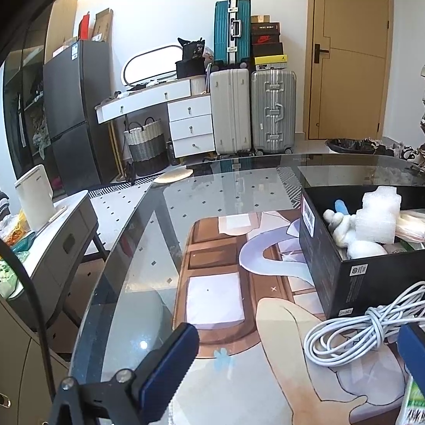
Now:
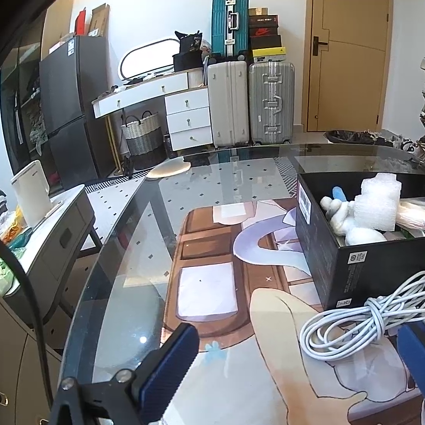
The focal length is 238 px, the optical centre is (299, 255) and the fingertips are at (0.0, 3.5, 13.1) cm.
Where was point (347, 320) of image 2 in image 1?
[348, 329]
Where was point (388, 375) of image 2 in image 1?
[386, 380]
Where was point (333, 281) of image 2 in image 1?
[335, 292]
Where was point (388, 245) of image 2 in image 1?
[387, 258]
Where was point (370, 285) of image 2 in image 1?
[371, 295]
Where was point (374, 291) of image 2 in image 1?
[374, 301]
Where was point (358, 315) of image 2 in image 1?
[359, 324]
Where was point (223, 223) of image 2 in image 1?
[229, 234]
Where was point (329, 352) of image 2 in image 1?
[332, 358]
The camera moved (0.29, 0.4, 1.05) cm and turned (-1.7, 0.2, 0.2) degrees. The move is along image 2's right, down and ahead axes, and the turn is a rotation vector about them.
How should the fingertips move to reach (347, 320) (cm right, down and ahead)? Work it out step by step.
Match in image 1: (348, 329)
Lens distortion: small
Corrected for the turn = (348, 329) rotated by (1.7, -0.2, -0.2) degrees = (347, 321)
Disparity in y = 321 - 320 = 1 px, too small to triangulate
Depth: about 18.3 cm
Right of the camera: about 3.8 cm
Down from the camera: about 5.2 cm
From the fingertips = (right, down, depth) - fingertips = (3.8, 5.2, 18.3) - (0.0, 3.5, 13.1) = (3.8, 1.7, 5.2) cm
Between the fingers? no
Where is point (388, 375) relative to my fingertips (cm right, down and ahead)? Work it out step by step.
Match in image 1: (386, 380)
Lens distortion: too large to triangulate
Depth: about 15.6 cm
Right of the camera: about 6.8 cm
Down from the camera: about 9.2 cm
From the fingertips = (right, down, depth) - fingertips = (6.8, 9.2, 15.6) - (0.0, 3.5, 13.1) = (6.8, 5.7, 2.5) cm
Between the fingers? no
